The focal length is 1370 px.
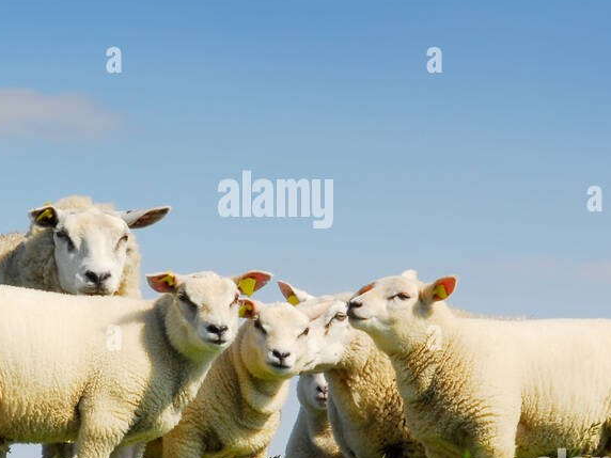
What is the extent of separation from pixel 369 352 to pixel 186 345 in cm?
166

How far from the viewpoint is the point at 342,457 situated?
11.9m

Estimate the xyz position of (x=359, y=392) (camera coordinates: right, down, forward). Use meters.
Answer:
(0.42, 1.29, 10.76)

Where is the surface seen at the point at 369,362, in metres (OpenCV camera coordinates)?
(0.50, 1.06, 10.80)

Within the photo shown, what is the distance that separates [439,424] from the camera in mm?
10089

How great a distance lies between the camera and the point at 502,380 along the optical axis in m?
10.1

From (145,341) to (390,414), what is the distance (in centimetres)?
221

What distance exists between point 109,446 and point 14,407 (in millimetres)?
726

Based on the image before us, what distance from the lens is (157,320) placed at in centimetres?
1002

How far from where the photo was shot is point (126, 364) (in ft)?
31.7

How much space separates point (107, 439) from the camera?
31.5ft

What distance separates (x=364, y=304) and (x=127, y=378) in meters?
1.81

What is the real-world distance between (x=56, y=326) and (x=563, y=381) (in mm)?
3841

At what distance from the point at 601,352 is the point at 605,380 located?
22 cm

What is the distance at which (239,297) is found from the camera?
33.3 feet

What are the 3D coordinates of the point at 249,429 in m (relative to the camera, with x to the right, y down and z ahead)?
(-0.43, 1.54, 10.46)

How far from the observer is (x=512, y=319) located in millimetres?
11891

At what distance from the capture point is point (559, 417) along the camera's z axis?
10430mm
